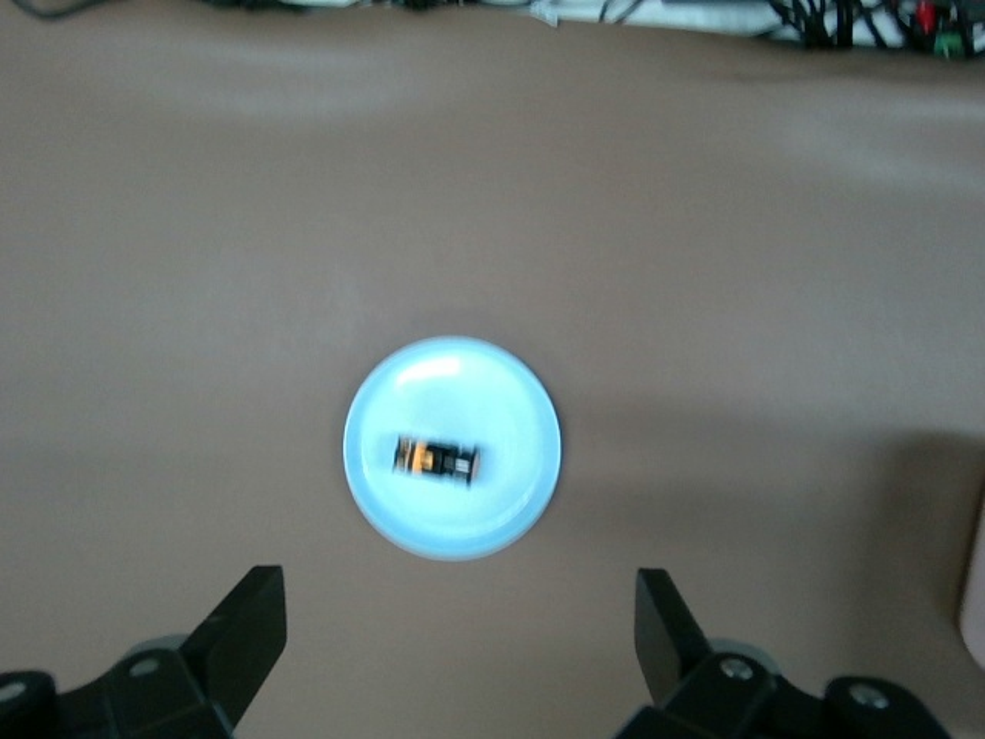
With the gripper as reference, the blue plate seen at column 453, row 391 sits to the left.
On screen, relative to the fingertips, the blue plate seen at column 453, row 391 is higher.
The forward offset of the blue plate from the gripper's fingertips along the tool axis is 36.2 cm.
